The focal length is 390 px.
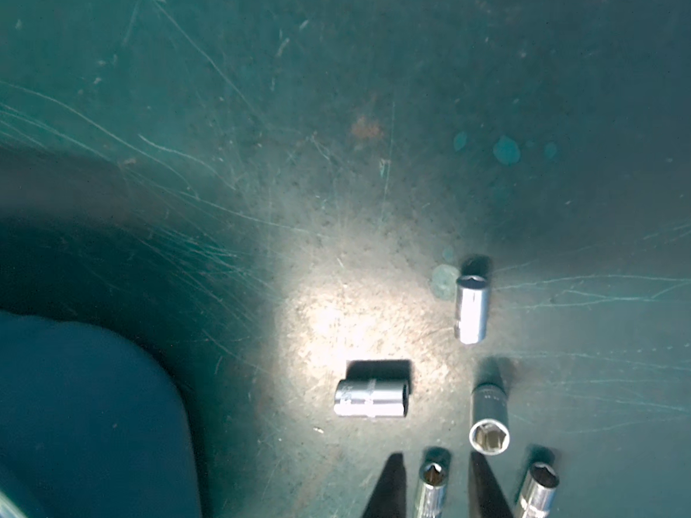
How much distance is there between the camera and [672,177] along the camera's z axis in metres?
0.103

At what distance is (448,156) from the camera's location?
4.78 inches

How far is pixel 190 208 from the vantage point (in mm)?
153

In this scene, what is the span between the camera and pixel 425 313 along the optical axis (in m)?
0.138

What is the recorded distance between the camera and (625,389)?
124mm

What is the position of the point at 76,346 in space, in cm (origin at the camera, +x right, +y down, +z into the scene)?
(-9.0, 2.8, 15.7)

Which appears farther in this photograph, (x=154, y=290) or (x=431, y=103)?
(x=154, y=290)

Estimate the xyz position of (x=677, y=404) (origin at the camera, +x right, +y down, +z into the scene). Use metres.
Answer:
(0.119, 0.049, 0.120)

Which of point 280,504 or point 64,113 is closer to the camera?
point 64,113

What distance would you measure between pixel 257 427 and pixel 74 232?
9.8 cm

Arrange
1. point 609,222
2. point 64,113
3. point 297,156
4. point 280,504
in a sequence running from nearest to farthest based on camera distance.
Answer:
point 609,222 < point 297,156 < point 64,113 < point 280,504

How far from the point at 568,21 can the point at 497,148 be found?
0.037 meters

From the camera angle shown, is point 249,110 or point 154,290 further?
point 154,290

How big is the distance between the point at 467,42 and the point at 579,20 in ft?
0.103

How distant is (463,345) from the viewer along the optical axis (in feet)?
0.452

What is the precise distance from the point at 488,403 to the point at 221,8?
0.481 feet

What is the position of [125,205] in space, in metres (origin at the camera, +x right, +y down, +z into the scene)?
(-0.076, -0.018, 0.161)

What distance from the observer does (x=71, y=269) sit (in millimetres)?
176

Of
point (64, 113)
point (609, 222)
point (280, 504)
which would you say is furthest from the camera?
point (280, 504)

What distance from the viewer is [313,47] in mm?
125

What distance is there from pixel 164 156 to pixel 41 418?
0.266 ft

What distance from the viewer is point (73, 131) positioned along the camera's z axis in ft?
0.518

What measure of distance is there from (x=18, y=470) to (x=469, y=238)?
0.135 meters
